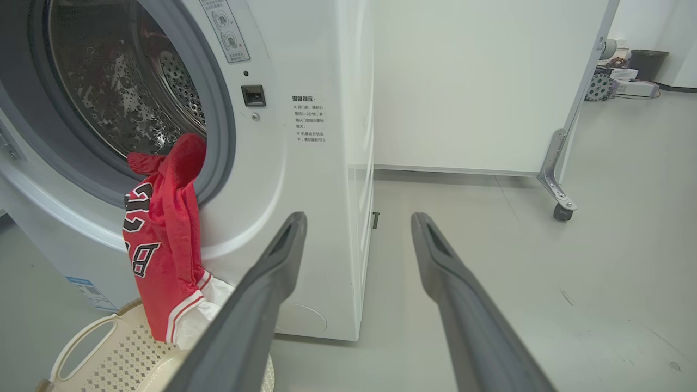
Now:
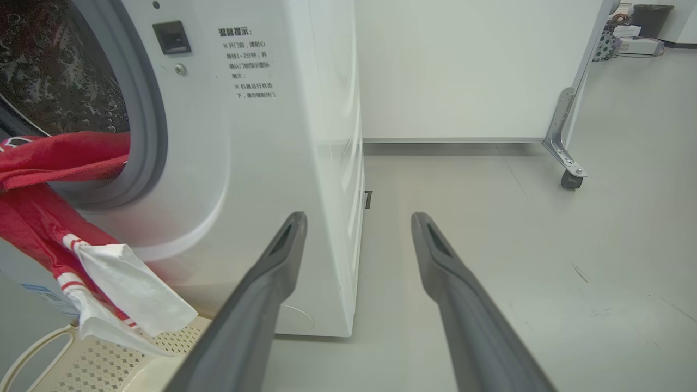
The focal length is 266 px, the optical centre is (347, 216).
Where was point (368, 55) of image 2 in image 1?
[383, 93]
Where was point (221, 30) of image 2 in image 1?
[294, 97]
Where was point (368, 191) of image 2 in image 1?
[375, 213]
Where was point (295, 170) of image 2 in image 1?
[331, 194]
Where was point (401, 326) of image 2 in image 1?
[403, 335]
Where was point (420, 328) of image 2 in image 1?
[420, 337]
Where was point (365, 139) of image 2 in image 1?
[376, 165]
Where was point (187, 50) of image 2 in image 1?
[263, 104]
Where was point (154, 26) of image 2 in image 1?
[242, 87]
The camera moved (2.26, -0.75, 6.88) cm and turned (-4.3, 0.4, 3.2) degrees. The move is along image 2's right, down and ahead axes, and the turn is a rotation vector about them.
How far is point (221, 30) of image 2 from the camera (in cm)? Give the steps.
Same point in image 1: (294, 97)
Lens distortion: small
Corrected for the turn = (294, 97) rotated by (4.3, -0.4, -3.2) degrees = (283, 75)
Parallax in x = 283 - 221 = 62 px
Pixels from centre = 283 - 347 = -64 px
Depth = (focal length × move right - pixels from centre × move ahead) / parallax = (266 × 2.26 - (-64) × 6.88) / 62 = (601.16 - (-440.32)) / 62 = 1041.48 / 62 = 16.8 cm
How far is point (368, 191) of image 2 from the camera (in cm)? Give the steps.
Same point in image 1: (375, 213)
Lens distortion: small
Corrected for the turn = (375, 213) rotated by (4.3, -0.4, -3.2) degrees = (372, 191)
Parallax in x = 372 - 368 = 4 px, too small to triangulate
Depth ≈ 79.7 cm
